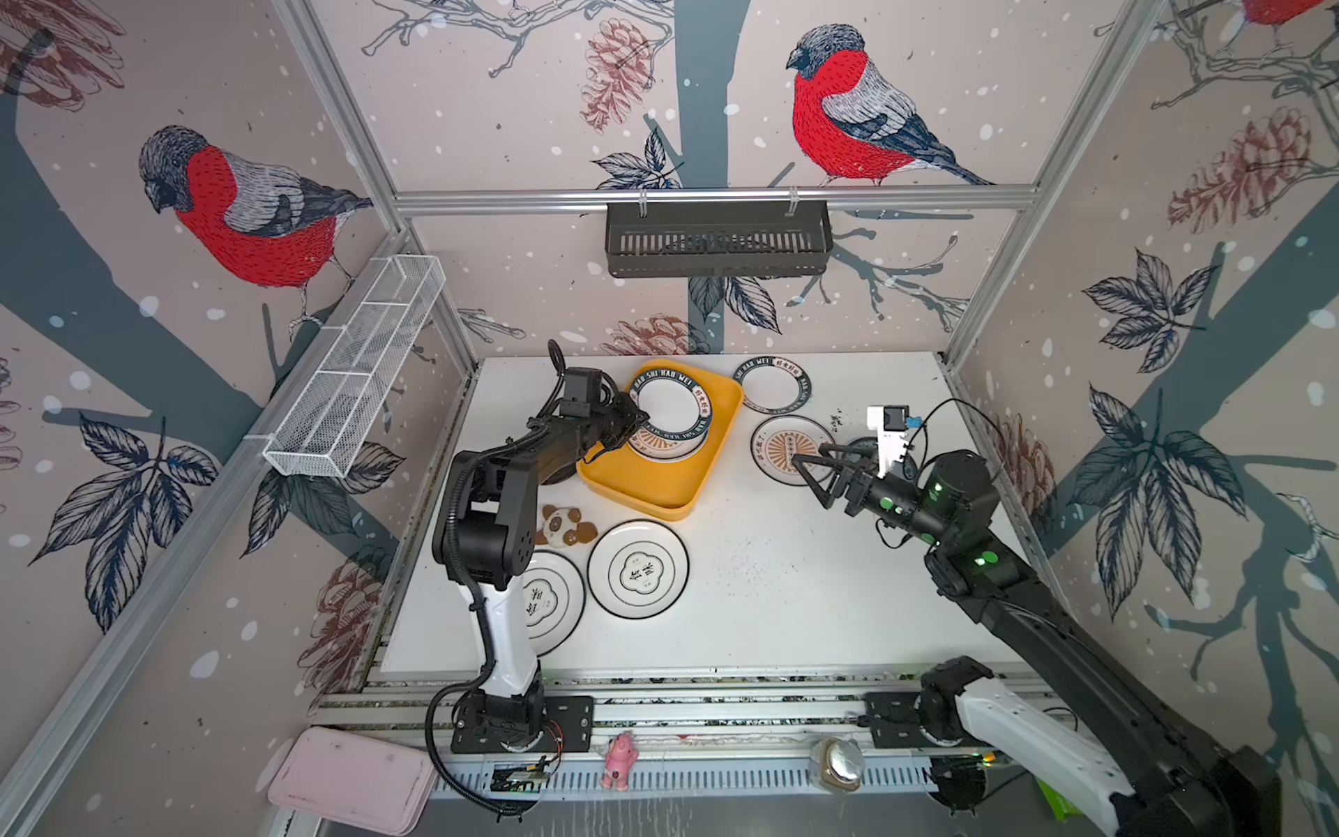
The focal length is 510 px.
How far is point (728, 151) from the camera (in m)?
0.913
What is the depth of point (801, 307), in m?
1.170
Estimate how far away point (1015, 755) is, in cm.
56.7
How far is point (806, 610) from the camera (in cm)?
86.1
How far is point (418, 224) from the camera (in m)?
0.995
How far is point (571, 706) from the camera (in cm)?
75.6
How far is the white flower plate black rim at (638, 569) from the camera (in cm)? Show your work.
True size ≈ 18.1 cm
Opposite edges: (602, 533), (674, 605)
Size in the image = sqrt((674 - 602)^2 + (605 - 533)^2) = 102 px
Distance from the camera = focal length * true size / size in the image = 510 * 18.1 / 102 = 90.5 cm
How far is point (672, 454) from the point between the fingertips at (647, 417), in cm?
9.1
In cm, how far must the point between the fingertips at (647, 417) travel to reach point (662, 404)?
9.9
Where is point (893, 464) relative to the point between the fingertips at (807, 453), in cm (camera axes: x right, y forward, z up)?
9.5, -6.5, -0.8
